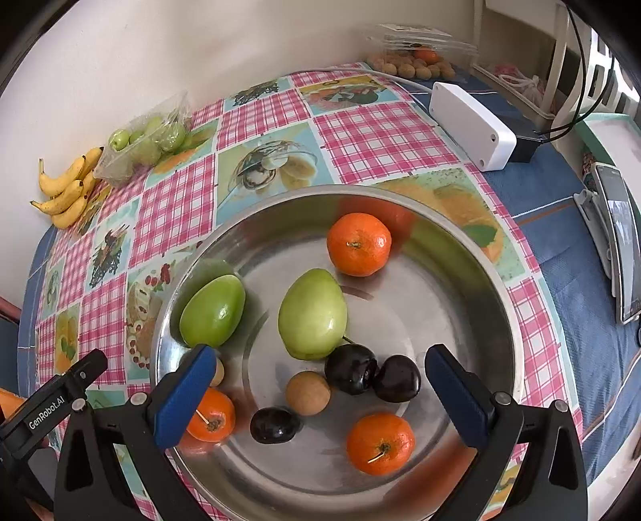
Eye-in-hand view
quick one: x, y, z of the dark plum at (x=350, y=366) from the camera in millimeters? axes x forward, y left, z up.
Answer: (123, -16, -48)
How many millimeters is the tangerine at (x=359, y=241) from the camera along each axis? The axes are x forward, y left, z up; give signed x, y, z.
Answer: (139, -23, 19)
